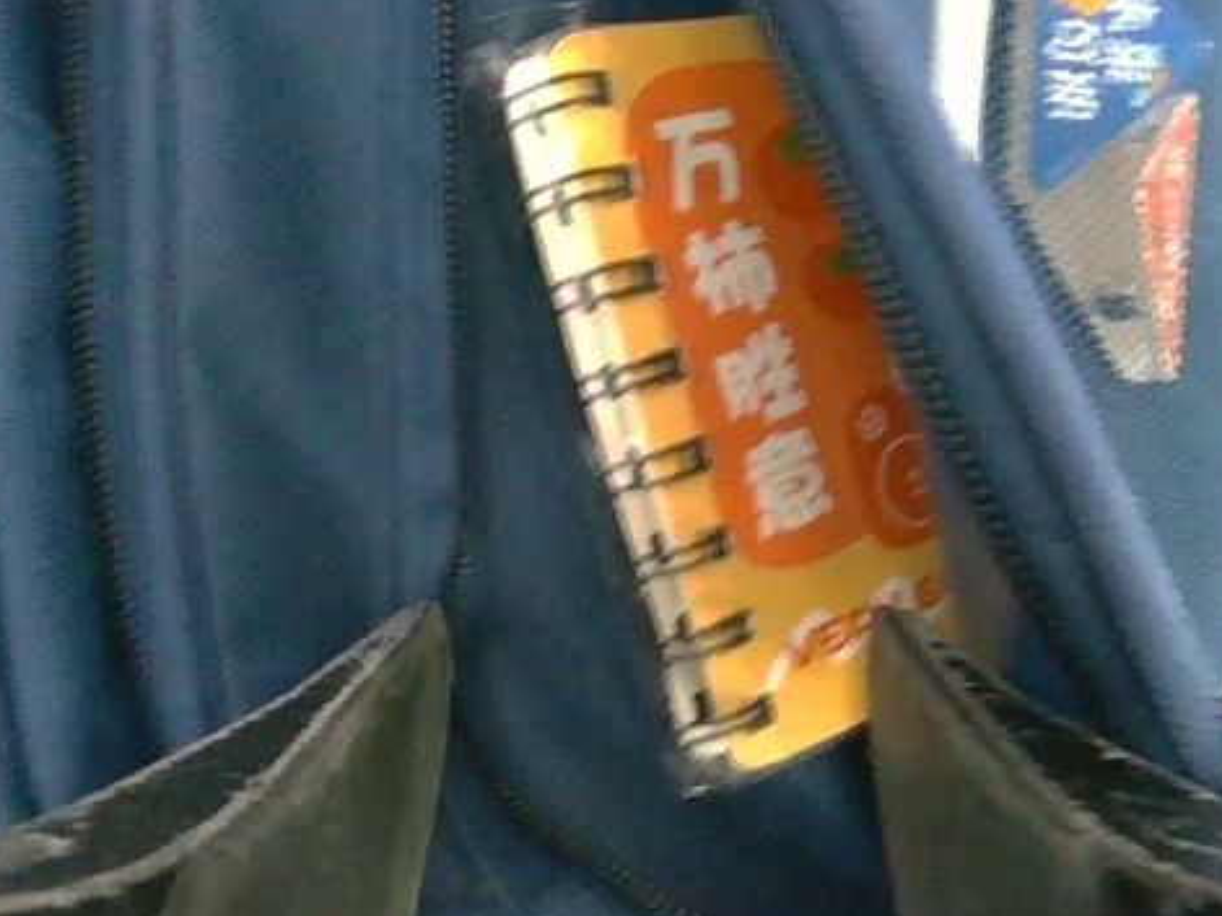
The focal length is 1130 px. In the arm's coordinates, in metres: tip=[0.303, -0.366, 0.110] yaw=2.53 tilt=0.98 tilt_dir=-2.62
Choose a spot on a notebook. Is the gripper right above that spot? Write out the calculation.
Notebook: pixel (756, 429)
Going straight down, the gripper lands at: (656, 636)
Offset right in the image ≈ 0.000 m
Offset up in the image ≈ 0.026 m
Image right, in the arm's axes = (cos(yaw), sin(yaw)) = (cos(2.53), sin(2.53)) = (-0.819, 0.574)
Image up, in the arm's axes = (-sin(yaw), cos(yaw)) = (-0.574, -0.819)
Move = offset right × image right + offset up × image up = 0.000 × (-0.819, 0.574) + 0.026 × (-0.574, -0.819) = (-0.015, -0.021) m
Goal = tip + move = (0.303, -0.366) + (-0.015, -0.021) = (0.288, -0.387) m
Distance to move = √((-0.015)² + (-0.021)²) = 0.026 m
Lined up (within 0.02 m)? 0.026 ≥ 0.02, so no
